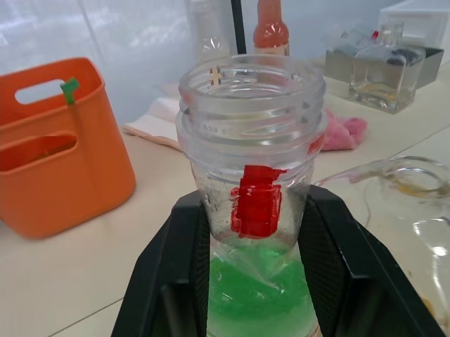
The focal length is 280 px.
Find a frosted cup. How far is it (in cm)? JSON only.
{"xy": [244, 168], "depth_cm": 6.7}
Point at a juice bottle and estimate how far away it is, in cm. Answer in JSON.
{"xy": [271, 35], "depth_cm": 45.2}
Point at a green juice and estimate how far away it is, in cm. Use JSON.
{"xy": [260, 298], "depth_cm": 10.1}
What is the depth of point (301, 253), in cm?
8.4
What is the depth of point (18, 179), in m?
0.27
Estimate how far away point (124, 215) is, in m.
0.35
